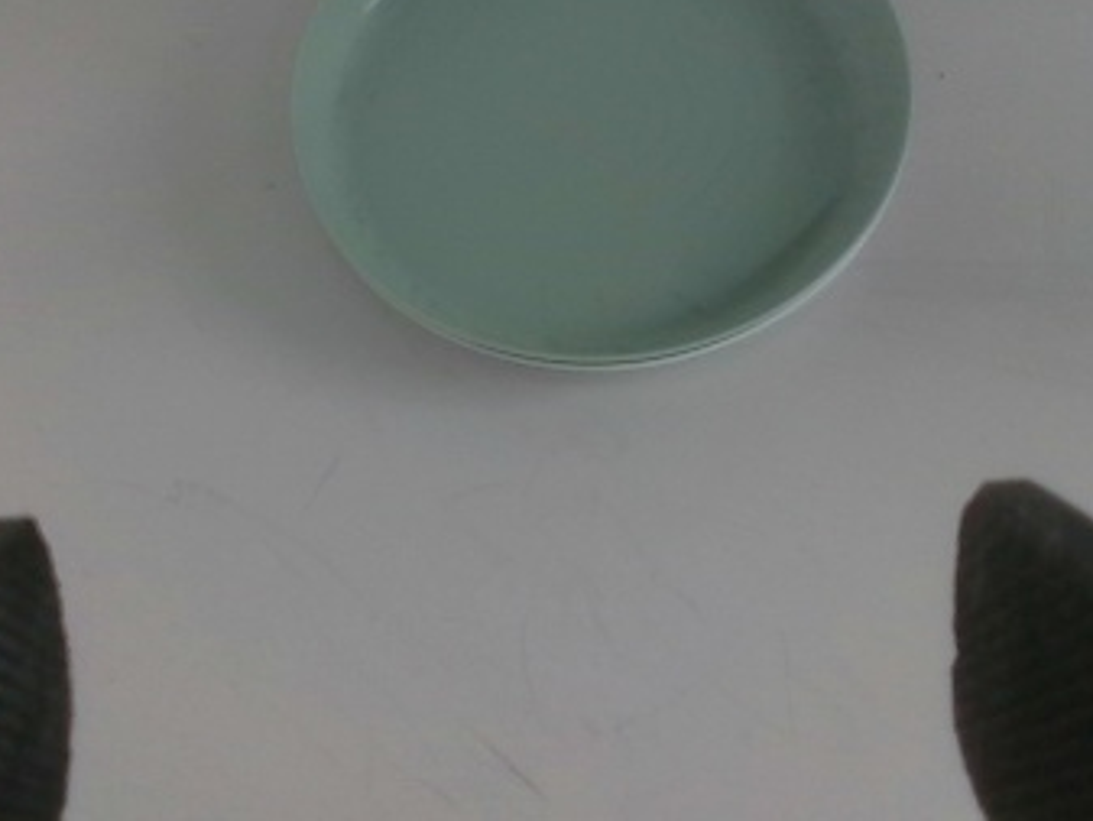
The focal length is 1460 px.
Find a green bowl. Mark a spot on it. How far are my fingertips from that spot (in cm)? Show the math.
Where the fingertips would meet: at (535, 597), depth ~ 11.9 cm
Green bowl: at (601, 108), depth ~ 47.3 cm
Forward = object depth - fingertip depth = 47.3 - 11.9 = 35.4 cm
Right of the fingertips ~ 3.2 cm
Down from the fingertips ~ -7.2 cm
Straight-line distance = sqrt(forward**2 + right**2 + down**2) = sqrt(35.4**2 + 3.2**2 + (-7.2)**2) = 36.3 cm
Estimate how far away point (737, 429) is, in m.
0.420
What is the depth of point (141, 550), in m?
0.422
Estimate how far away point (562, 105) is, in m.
0.475
